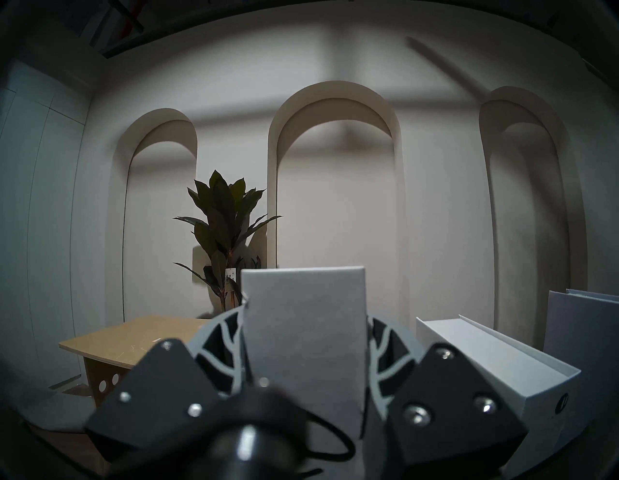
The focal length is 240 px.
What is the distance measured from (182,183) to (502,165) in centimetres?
226.4

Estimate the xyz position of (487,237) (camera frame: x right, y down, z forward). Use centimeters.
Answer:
(101.1, -0.9, 120.5)

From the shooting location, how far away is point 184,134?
1722 millimetres

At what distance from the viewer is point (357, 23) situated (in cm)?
140.7

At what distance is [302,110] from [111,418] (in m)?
1.83

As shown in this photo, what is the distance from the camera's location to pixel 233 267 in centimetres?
135.7

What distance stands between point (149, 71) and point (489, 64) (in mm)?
2562

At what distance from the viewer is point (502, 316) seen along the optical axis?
1.33 metres

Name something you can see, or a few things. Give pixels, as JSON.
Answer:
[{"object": "white book", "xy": [302, 320]}]

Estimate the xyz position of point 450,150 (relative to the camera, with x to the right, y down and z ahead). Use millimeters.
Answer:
(834, -512, 1269)

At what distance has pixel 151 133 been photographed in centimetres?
177.1

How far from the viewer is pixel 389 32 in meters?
1.37

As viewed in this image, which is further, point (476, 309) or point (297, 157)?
point (297, 157)

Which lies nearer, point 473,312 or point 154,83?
point 473,312

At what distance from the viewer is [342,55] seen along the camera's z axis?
55.28 inches

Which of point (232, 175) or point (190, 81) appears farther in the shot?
point (190, 81)

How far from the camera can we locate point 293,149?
1600 millimetres

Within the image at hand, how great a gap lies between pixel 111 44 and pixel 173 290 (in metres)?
2.57
